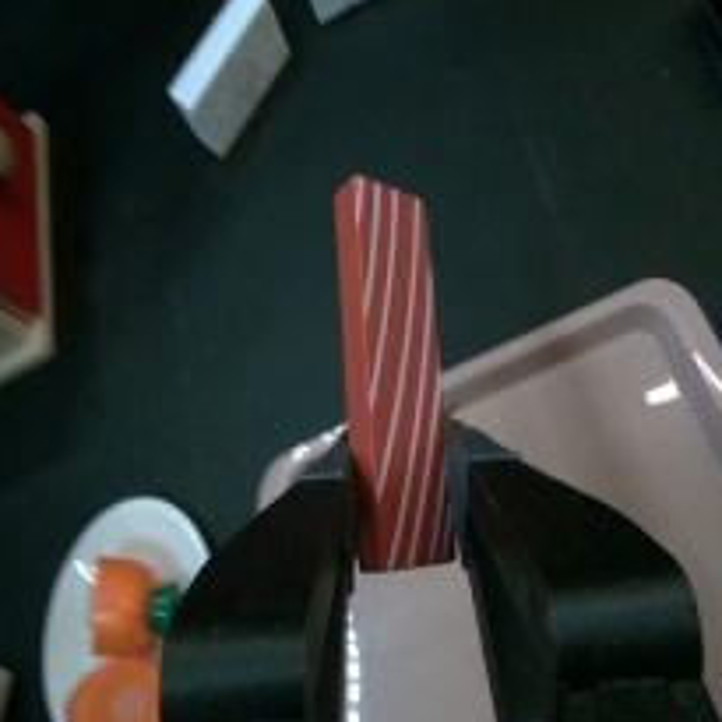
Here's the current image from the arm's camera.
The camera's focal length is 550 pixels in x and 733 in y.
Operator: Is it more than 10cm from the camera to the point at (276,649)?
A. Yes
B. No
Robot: B
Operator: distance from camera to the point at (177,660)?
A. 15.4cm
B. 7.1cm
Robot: B
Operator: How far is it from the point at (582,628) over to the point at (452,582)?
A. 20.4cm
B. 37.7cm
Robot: A
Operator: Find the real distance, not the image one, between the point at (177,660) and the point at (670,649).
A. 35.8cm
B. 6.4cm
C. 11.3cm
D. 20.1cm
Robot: B
